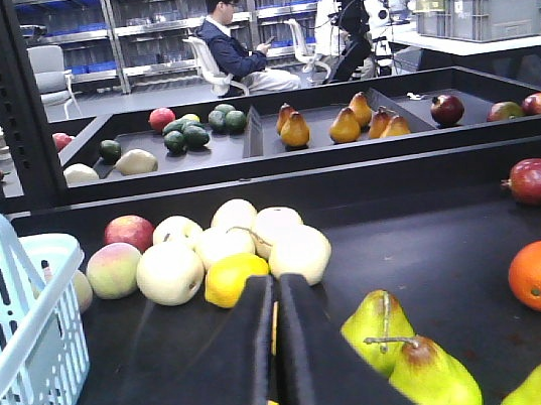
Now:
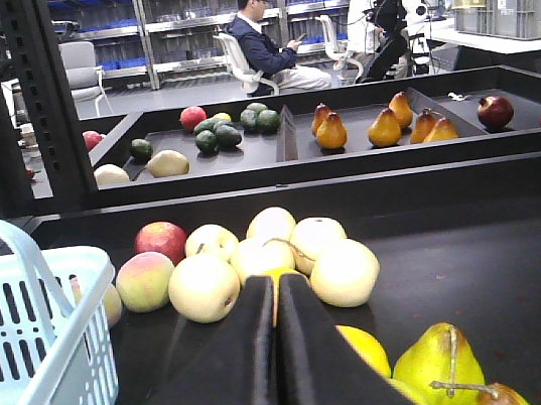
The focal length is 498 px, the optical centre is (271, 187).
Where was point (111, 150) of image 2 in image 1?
[80, 151]
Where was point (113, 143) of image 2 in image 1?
[82, 144]
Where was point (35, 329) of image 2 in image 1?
[10, 313]
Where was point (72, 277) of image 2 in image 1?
[43, 263]
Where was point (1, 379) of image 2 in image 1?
out of view
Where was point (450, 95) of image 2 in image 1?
[409, 95]
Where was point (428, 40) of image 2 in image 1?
[390, 43]
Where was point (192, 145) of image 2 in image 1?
[161, 145]
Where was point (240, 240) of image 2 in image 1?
[204, 229]
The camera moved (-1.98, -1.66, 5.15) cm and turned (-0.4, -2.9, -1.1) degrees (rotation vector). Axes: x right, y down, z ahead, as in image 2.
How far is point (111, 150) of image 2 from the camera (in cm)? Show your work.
Same point in image 1: (80, 151)
Lens distortion: small
With the camera's turn undone = (80, 151) rotated by (0.4, 2.9, 1.1) degrees = (109, 145)
Shift in y = 145 - 150 = -5 px, too small to triangulate
Depth by eye: about 124.4 cm
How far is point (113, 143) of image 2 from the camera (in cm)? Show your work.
Same point in image 1: (82, 144)
Lens distortion: small
With the camera's turn undone = (82, 144) rotated by (0.4, 2.9, 1.1) degrees = (111, 138)
Shift in y = 138 - 143 = -5 px, too small to triangulate
Depth by eye: about 127.4 cm
